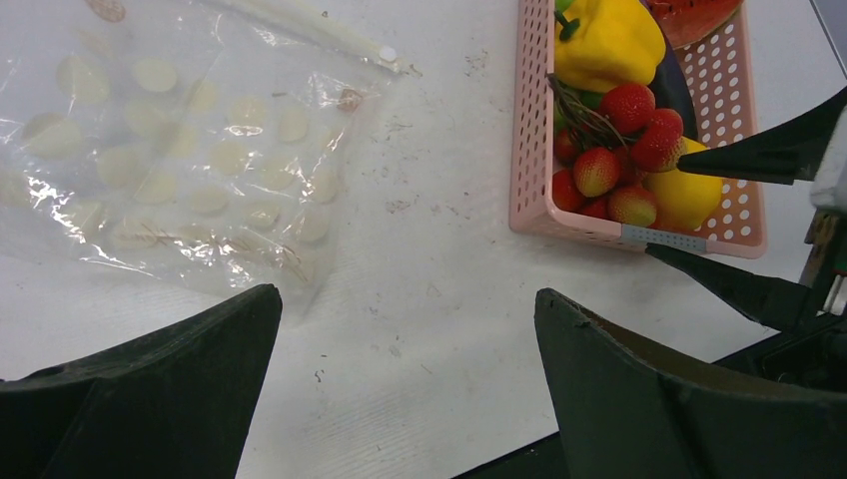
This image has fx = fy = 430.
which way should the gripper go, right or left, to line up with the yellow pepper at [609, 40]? Right
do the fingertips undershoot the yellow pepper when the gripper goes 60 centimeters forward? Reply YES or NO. NO
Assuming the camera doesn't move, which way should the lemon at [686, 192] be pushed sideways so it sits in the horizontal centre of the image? Left
